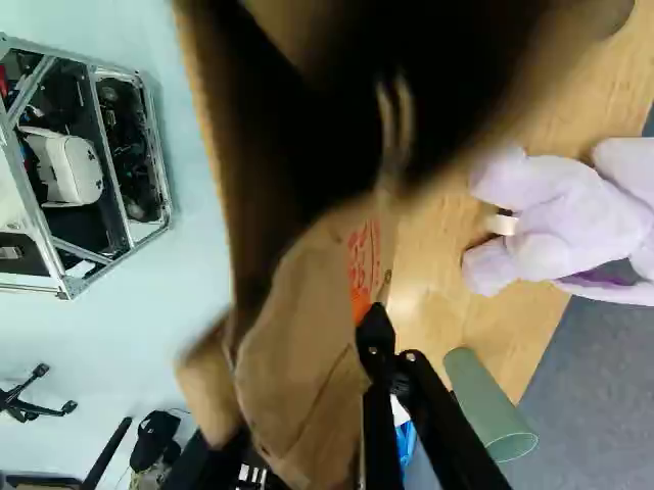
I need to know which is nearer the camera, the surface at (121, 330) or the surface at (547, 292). surface at (547, 292)
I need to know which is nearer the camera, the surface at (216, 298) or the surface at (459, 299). surface at (459, 299)
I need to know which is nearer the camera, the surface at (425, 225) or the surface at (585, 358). surface at (425, 225)
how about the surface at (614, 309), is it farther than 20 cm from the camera yes
